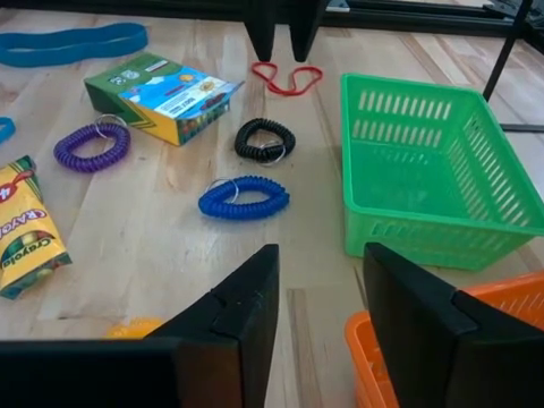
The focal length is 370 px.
Is the purple coil at pixel [86, 164] the wrong answer to 'which is more to the left in this image, the purple coil at pixel [86, 164] or the blue coil at pixel [218, 209]?'
=> no
If the arm is centered on the purple coil at pixel [86, 164] and needs to be centered on the blue coil at pixel [218, 209], does it move right or left in the camera view?
=> right
Imagine wiping the image blank with a sideways stroke beginning at the right border. Does the yellow-green crayon box at pixel [164, 96] vanish ahead of the centre point?
=> no
